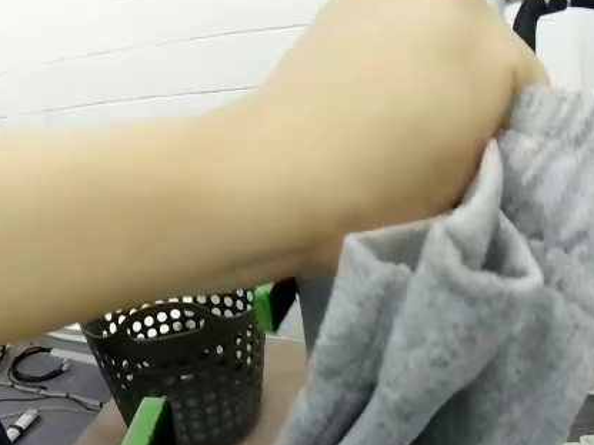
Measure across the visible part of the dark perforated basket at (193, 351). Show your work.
Physical size: about 19.2 cm
Edges: (111, 394), (262, 358)
Apparent size = sqrt((262 - 111)^2 + (394 - 358)^2) = 155 px
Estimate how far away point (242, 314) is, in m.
0.571
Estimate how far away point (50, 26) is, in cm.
189.4
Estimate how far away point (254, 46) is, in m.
1.691
